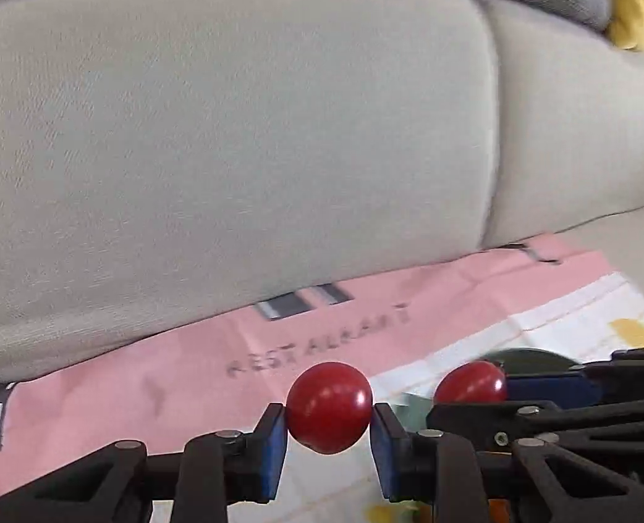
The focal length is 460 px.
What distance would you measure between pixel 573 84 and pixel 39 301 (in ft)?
2.134

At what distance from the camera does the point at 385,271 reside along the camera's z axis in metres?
0.473

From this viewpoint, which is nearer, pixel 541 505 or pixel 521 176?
pixel 541 505

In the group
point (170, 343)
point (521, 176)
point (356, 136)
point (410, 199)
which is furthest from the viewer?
point (521, 176)

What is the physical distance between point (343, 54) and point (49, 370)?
14.31 inches

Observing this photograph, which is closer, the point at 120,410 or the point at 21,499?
the point at 21,499

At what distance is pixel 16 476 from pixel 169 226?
8.58 inches

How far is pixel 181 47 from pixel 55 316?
0.746 feet

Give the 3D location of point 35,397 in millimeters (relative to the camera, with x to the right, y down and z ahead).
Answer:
(-220, 98, 294)

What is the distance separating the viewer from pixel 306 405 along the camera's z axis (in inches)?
5.50

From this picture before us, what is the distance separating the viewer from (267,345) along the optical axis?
1.177 ft

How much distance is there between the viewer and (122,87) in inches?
11.64

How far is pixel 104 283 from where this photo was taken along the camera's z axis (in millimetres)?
335

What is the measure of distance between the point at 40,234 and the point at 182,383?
0.155 m

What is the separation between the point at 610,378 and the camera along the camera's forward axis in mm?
155

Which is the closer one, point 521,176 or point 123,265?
point 123,265

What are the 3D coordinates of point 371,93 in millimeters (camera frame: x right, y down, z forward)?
(43, -150, 392)

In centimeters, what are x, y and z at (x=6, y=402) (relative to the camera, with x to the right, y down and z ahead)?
(-24.6, 10.2, 28.6)

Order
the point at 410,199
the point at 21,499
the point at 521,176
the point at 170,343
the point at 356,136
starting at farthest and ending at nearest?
the point at 521,176 → the point at 410,199 → the point at 356,136 → the point at 170,343 → the point at 21,499

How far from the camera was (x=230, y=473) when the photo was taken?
95 millimetres

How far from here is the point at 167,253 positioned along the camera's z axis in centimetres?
35.2

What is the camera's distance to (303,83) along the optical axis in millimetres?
360

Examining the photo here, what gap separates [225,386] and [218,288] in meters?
0.094
